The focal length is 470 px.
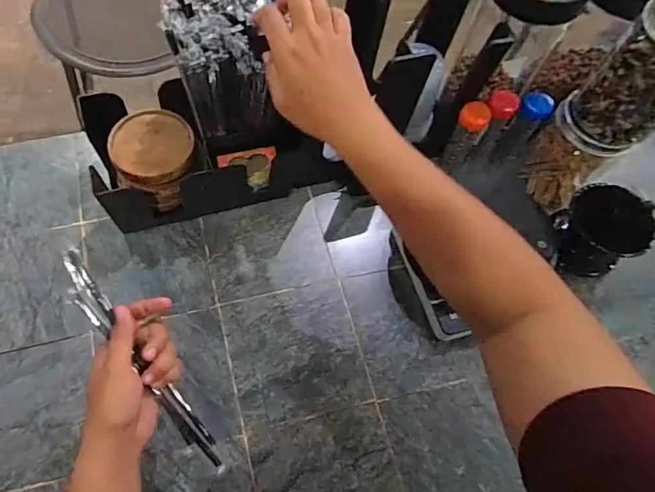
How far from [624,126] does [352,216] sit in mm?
309

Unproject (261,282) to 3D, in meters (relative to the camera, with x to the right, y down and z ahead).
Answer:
(-0.084, 0.045, 0.573)

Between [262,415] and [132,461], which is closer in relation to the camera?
[132,461]

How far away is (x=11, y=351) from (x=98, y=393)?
24.5 cm

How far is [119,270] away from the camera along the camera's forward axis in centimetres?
55.5

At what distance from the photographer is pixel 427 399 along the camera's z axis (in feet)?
1.767

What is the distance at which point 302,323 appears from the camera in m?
0.553

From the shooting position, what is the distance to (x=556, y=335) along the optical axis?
0.350m

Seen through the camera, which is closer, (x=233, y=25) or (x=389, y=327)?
(x=233, y=25)

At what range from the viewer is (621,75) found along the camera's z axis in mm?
509

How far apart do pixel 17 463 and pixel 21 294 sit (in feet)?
0.622

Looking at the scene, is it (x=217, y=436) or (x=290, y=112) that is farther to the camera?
(x=217, y=436)

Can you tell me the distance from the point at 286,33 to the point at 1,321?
1.485 ft

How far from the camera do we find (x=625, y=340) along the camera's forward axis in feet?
2.011

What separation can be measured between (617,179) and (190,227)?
631mm

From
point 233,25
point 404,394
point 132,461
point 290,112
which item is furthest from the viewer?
point 404,394

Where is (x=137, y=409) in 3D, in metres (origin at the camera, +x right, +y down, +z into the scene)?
(-0.150, 0.128, 0.352)

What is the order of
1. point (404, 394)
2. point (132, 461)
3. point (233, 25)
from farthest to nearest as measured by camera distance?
point (404, 394)
point (233, 25)
point (132, 461)

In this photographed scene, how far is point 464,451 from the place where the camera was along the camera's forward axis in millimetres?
521

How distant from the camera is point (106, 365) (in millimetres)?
349

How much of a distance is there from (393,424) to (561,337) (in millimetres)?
233

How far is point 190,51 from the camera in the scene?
1.443 ft

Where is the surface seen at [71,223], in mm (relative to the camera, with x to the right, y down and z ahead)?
(-332, -29, 578)
